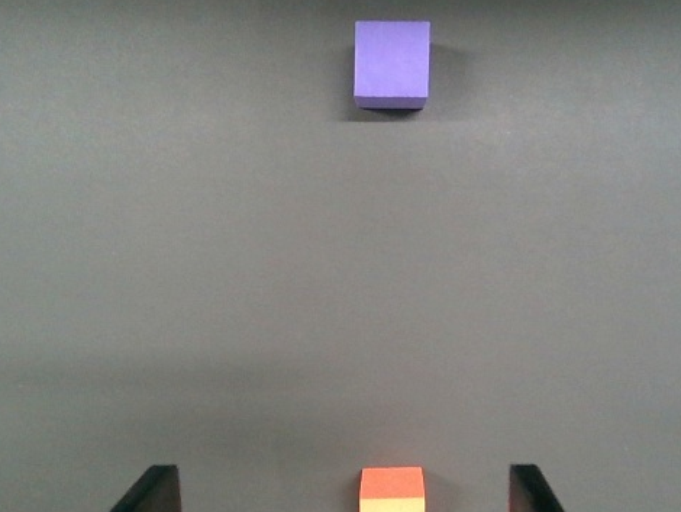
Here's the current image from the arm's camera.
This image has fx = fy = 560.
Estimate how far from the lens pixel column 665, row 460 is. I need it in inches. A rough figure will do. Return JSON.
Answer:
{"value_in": 21}
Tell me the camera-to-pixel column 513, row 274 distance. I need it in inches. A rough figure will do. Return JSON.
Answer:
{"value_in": 21}
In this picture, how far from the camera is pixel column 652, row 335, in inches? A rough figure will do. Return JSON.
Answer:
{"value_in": 21}
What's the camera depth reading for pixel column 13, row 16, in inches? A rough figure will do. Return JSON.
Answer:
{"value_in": 22}
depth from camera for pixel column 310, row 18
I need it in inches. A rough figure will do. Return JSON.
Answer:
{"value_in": 21}
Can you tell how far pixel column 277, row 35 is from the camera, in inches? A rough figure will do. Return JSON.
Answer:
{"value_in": 21}
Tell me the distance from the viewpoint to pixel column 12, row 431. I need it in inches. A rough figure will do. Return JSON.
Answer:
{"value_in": 23}
